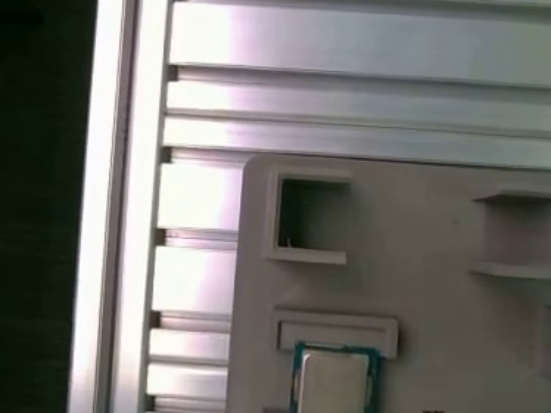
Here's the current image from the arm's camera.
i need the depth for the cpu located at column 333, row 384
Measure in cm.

25.6 cm

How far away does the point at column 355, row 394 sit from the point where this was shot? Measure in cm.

25.6 cm

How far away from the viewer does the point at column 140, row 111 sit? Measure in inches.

11.2 in

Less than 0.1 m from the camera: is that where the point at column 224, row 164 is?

No

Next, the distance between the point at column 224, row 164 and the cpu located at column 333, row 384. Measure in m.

0.115 m

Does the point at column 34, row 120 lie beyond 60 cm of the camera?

Yes

